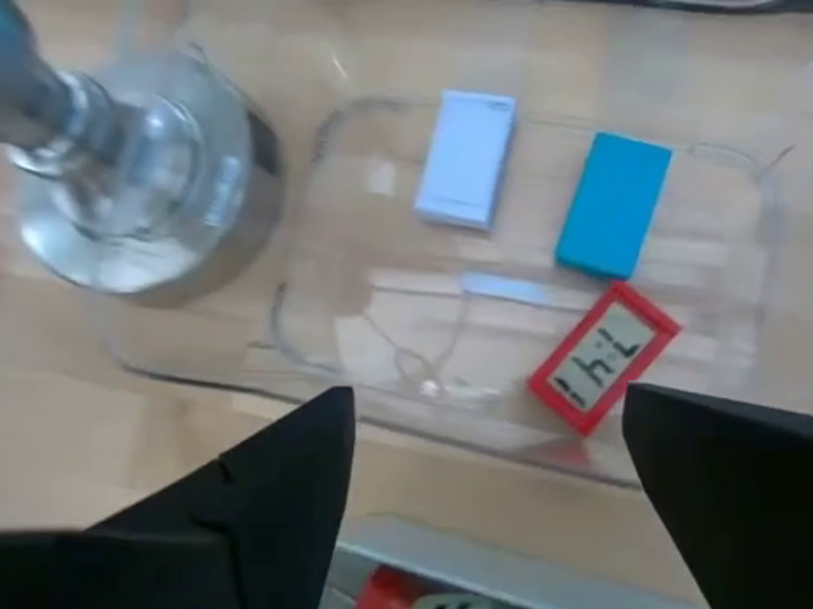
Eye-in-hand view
**Question:** Should the gripper move right or left so that it ends up farther from the teal block at <616, 205>?
**Answer:** Left.

**Question:** From the camera's view, compared with the teal block at <616, 205>, is the white block at <467, 159> right or left?
**Answer:** Left.

**Question:** moving the gripper 8 centimeters forward: do the fingertips end up short of the teal block at <616, 205>? Answer yes or no.
**Answer:** Yes.

**Question:** Is a 40 centimeters forward movement of the gripper going to overshoot the white block at <467, 159> with the fingertips? Answer yes or no.
**Answer:** Yes.

